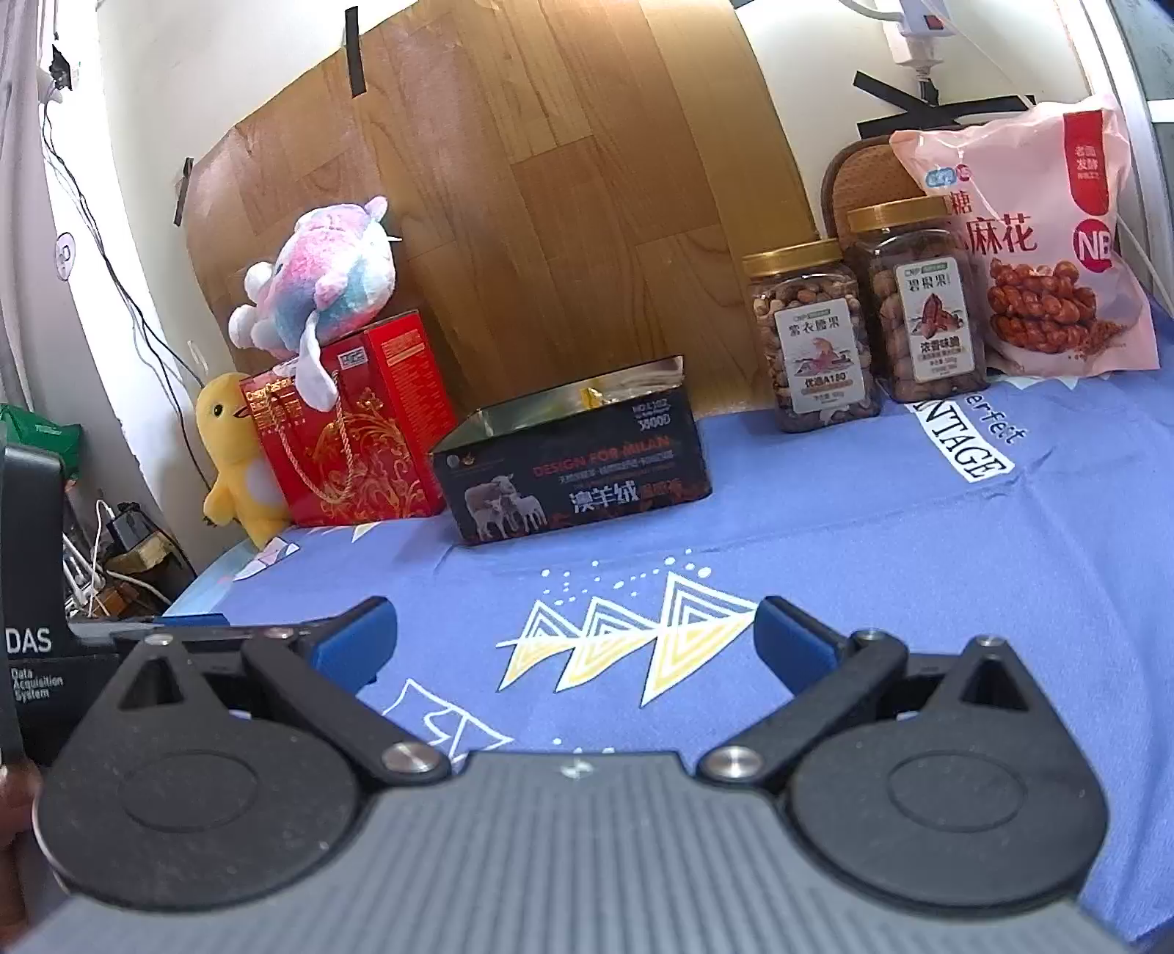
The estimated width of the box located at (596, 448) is 7.9 in.
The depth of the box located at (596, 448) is 15.3 in.
